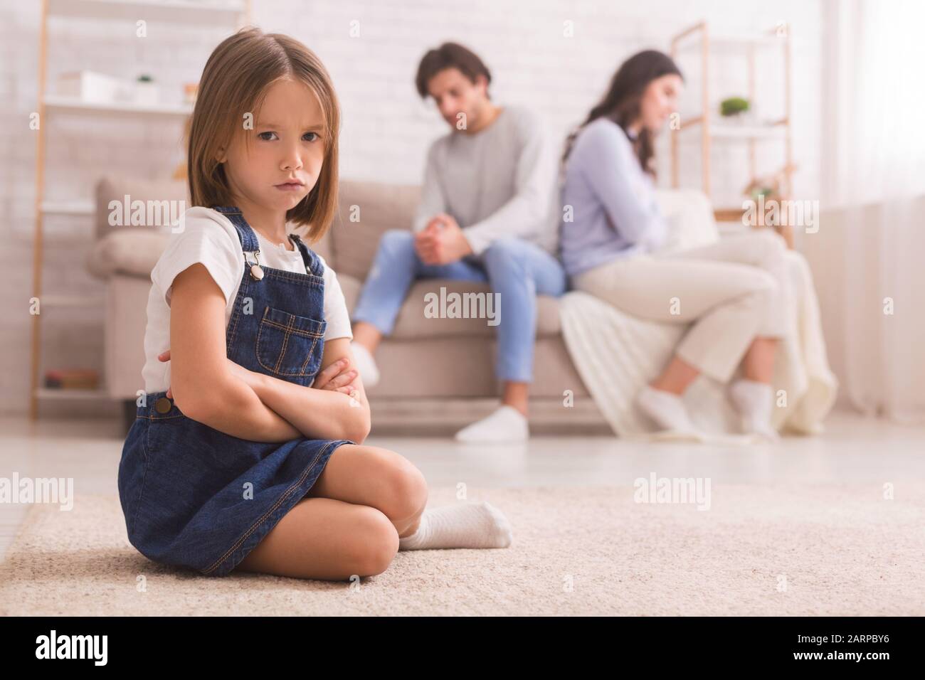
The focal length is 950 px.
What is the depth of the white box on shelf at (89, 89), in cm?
302.9
